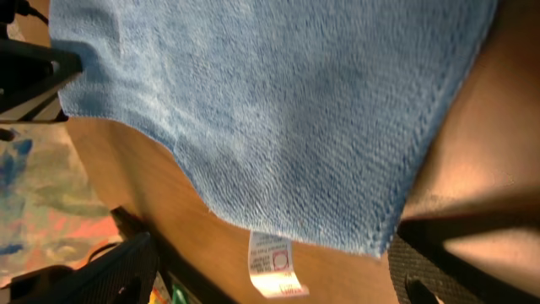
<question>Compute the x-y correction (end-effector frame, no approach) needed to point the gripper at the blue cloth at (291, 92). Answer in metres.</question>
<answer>0.009 m right / 0.049 m up</answer>
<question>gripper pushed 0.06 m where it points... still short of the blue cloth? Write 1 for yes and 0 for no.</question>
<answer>0</answer>
